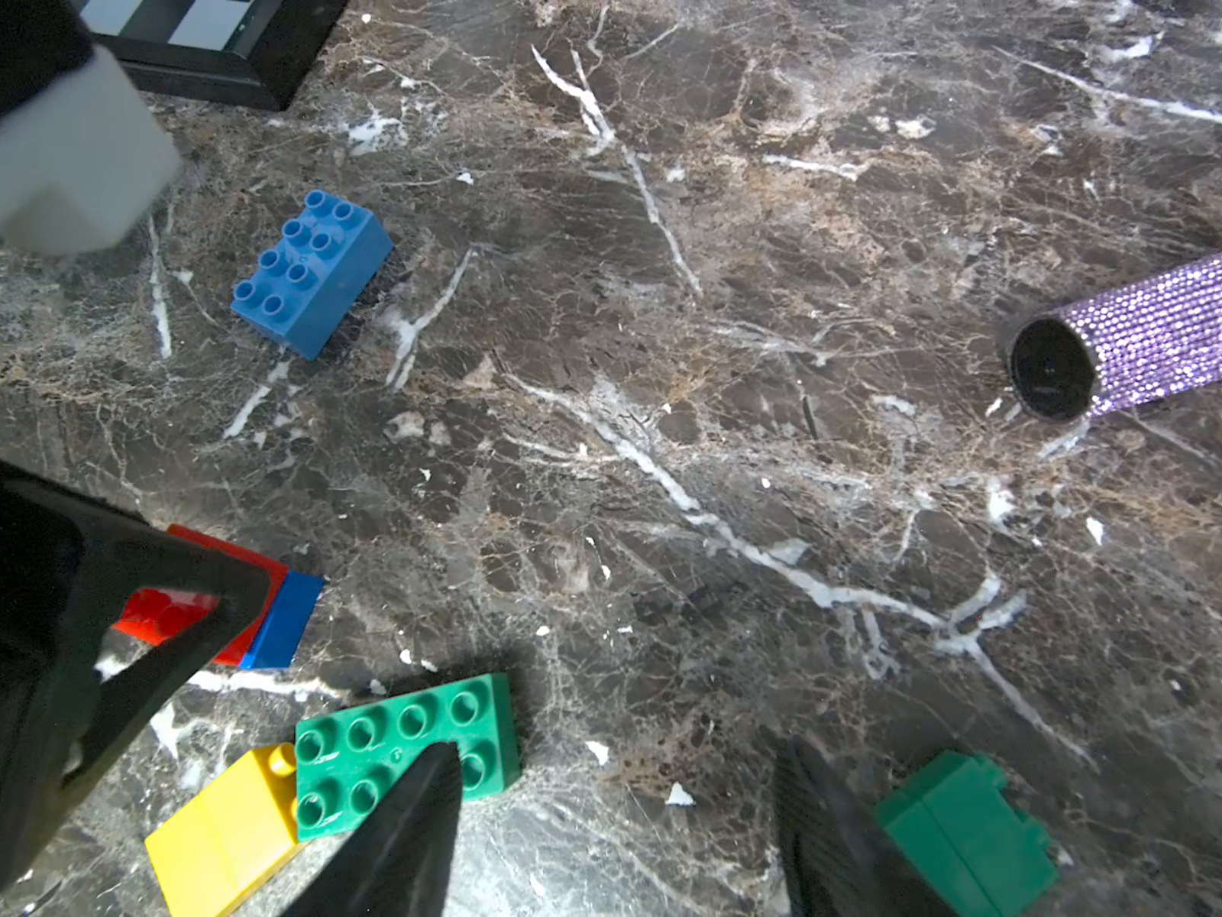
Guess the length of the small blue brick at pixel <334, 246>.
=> It's about 6.4 centimeters long.
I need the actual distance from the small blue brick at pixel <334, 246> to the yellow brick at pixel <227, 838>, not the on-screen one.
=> 20.3 centimeters or so.
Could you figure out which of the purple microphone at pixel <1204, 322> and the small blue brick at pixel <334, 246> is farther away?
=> The small blue brick is farther.
